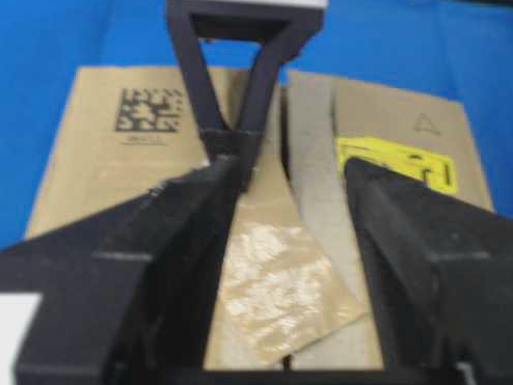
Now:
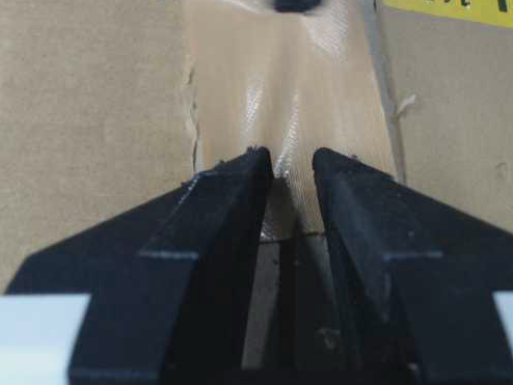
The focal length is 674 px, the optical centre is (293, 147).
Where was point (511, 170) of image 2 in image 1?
hidden
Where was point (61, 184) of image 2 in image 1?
hidden
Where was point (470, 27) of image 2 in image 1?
hidden
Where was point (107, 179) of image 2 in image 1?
hidden
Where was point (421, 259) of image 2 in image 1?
on the gripper
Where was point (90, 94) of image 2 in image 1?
hidden
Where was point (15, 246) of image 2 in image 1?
hidden
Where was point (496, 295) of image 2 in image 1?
on the gripper
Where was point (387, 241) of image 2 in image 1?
on the gripper
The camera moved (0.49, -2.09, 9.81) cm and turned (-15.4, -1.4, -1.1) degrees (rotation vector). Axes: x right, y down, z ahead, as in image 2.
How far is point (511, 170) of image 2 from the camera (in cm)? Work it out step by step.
Same point in image 1: hidden, so can't triangulate
Depth ~ 19.0 cm
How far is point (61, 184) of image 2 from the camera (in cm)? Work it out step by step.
Same point in image 1: hidden, so can't triangulate
Depth ~ 17.1 cm
